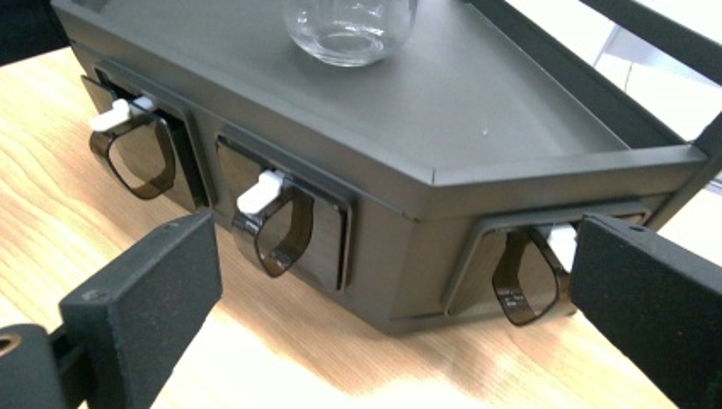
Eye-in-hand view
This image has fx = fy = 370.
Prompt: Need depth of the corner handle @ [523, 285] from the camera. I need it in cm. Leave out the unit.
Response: 18.8

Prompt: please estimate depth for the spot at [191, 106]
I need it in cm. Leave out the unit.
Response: 19.4

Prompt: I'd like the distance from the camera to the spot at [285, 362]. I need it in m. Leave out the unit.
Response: 0.222

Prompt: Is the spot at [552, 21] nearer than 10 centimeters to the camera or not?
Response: no

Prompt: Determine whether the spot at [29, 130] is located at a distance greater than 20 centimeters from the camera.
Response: yes

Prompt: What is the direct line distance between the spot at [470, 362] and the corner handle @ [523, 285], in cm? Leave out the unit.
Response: 7.2

